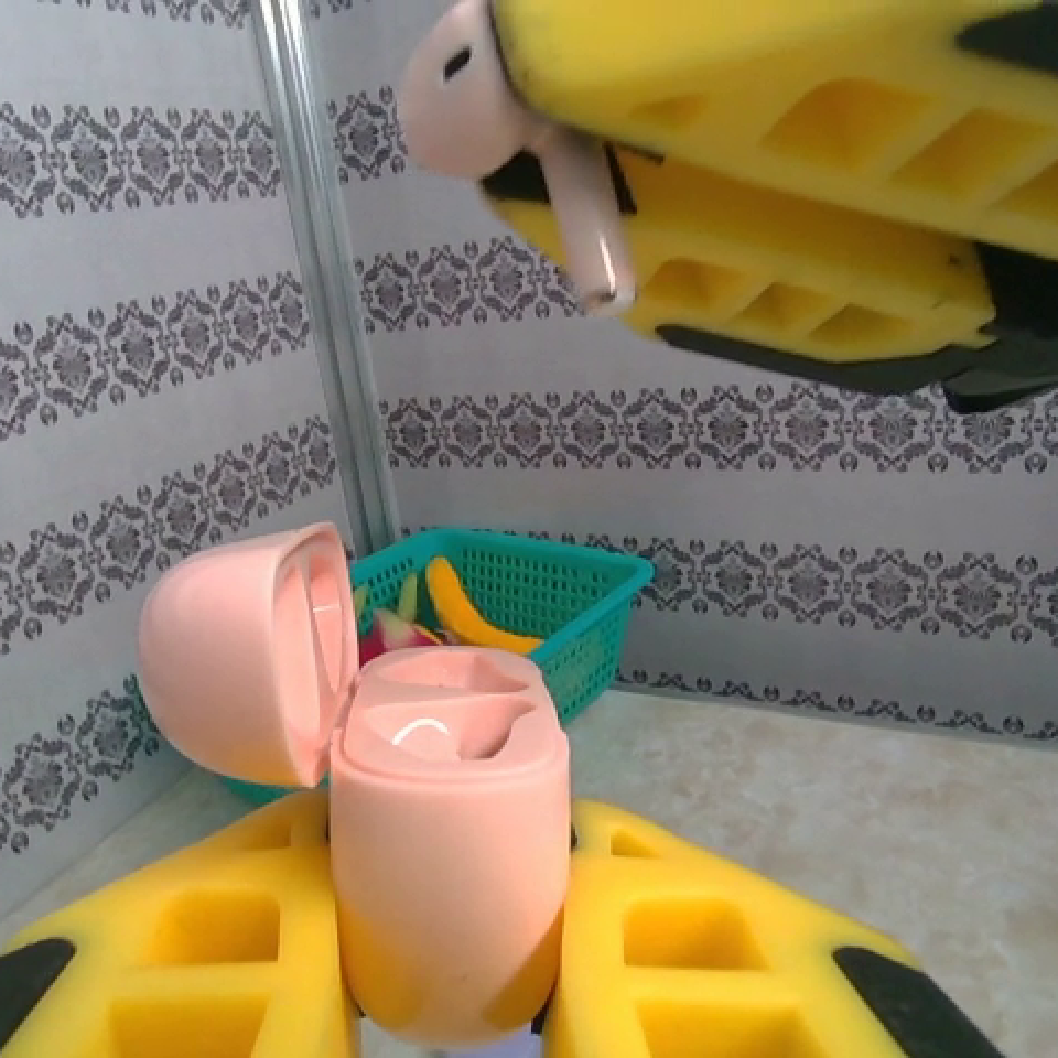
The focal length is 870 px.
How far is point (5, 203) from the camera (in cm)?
56.0
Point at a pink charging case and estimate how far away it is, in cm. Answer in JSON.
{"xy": [433, 706], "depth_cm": 7.9}
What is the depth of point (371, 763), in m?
0.067
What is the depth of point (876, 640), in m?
0.693
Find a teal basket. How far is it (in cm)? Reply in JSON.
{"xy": [565, 596], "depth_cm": 76.5}
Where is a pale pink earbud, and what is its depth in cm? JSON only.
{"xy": [468, 122], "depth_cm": 8.2}
